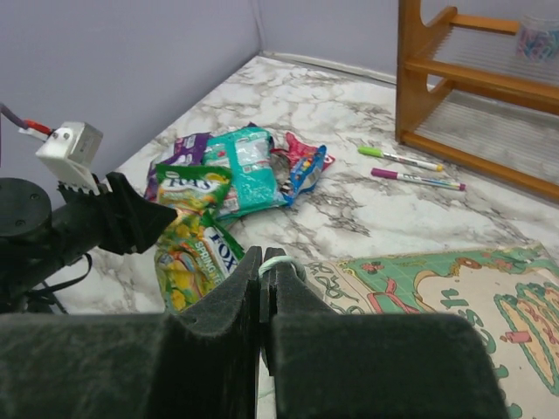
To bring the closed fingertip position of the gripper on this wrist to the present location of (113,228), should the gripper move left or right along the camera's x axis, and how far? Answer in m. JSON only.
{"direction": "left", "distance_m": 0.181}

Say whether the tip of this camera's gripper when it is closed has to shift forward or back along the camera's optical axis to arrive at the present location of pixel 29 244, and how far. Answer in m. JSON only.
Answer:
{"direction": "forward", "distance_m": 0.137}

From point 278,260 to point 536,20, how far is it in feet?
1.539

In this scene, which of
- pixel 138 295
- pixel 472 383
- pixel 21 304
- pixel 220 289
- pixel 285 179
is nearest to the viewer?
pixel 472 383

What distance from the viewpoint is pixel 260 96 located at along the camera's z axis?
0.788 metres

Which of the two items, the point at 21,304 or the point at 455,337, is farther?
the point at 21,304

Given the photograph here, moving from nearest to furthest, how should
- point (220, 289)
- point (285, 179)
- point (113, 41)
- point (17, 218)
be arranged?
point (220, 289) → point (17, 218) → point (285, 179) → point (113, 41)

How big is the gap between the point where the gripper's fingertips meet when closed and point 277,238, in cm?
39.0

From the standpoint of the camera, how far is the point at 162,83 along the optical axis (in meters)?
0.781

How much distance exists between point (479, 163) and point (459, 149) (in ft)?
0.126

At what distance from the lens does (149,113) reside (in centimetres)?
78.7

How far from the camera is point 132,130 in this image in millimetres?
774

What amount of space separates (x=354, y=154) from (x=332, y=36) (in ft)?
1.065

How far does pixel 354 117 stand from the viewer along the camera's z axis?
2.194 feet

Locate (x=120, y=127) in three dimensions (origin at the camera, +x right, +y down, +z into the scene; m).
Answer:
(-0.353, -0.185, 0.752)

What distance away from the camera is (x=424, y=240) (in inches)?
18.85

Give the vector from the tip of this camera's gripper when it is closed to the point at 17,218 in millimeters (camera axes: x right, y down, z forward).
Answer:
(-203, -12, 122)

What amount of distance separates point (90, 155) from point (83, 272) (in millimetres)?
327

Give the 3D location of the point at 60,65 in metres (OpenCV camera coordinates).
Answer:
(-0.404, -0.268, 0.623)

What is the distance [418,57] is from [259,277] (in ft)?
1.595

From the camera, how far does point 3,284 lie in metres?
0.298

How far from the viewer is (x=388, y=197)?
0.537m

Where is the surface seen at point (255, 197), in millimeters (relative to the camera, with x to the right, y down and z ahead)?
(-40, -21, 542)

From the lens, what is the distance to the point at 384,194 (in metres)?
0.542

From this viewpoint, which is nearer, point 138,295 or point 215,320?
point 215,320

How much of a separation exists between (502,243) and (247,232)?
1.195 ft

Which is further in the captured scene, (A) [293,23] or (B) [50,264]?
(A) [293,23]
